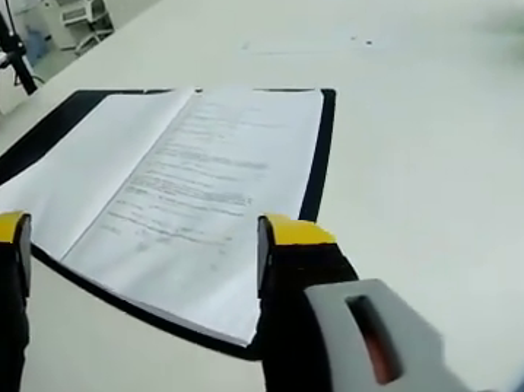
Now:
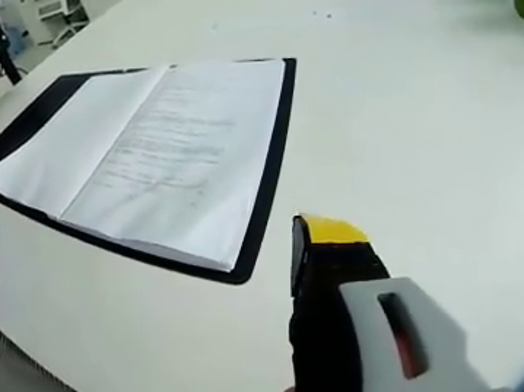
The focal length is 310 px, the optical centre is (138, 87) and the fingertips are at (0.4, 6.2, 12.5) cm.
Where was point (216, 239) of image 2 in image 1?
[236, 310]
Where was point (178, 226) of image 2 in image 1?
[195, 290]
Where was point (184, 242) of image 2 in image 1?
[200, 310]
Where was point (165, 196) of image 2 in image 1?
[182, 250]
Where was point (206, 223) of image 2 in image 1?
[228, 290]
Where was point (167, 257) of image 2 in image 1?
[178, 323]
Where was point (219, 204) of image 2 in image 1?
[244, 269]
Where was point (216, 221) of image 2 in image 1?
[239, 289]
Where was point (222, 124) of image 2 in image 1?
[251, 166]
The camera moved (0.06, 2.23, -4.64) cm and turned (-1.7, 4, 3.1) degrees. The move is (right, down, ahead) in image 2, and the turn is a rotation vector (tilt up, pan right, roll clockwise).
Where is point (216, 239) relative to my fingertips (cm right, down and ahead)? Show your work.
Match in image 1: (236, 310)
Lens distortion: too large to triangulate
Depth ~ 21.5 cm
Right of the camera ~ 6.1 cm
Down from the camera ~ 11.9 cm
Offset = (right, down, depth) - fingertips = (6.1, 11.9, 21.5) - (0.4, 6.2, 12.5) = (5.7, 5.7, 9.0) cm
Between the fingers? no
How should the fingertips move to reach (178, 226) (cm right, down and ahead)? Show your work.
Match in image 1: (195, 290)
Lens distortion: too large to triangulate
Depth ~ 23.8 cm
Right of the camera ~ 3.3 cm
Down from the camera ~ 11.6 cm
Offset = (right, down, depth) - fingertips = (3.3, 11.6, 23.8) - (0.4, 6.2, 12.5) = (2.9, 5.4, 11.3) cm
Between the fingers? no
